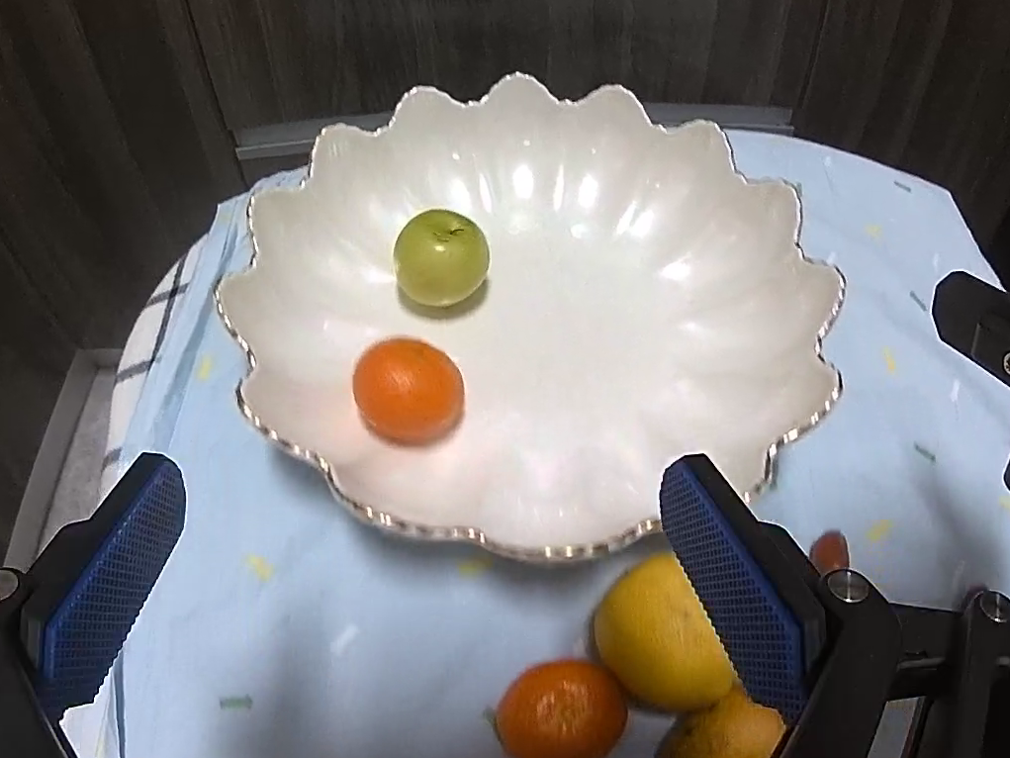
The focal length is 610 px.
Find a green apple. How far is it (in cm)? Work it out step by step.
Position in the image: (442, 253)
Edge pixels: (441, 209), (441, 307)
Apparent span = 307 − 209 = 98 px
True span ≈ 4.9 cm
Distance = focal length × true span ÷ apparent span = 610 × 4.9 ÷ 98 = 30.5 cm
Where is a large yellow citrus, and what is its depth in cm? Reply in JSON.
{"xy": [657, 637], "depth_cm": 16.5}
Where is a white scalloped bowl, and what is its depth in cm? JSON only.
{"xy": [652, 316], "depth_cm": 30.6}
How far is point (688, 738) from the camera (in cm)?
15.5
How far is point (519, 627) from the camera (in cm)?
21.1
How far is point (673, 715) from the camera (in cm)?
17.7
